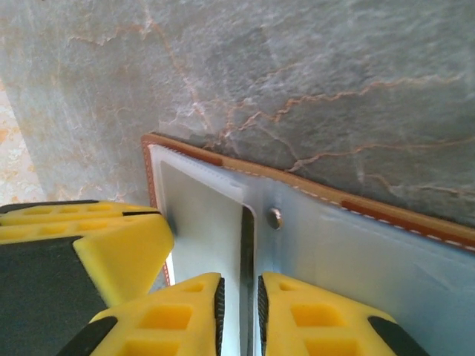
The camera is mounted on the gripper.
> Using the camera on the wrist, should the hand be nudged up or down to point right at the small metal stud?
Up
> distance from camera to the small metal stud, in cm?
8.7 cm
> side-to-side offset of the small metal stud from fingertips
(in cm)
Right 1.0 cm
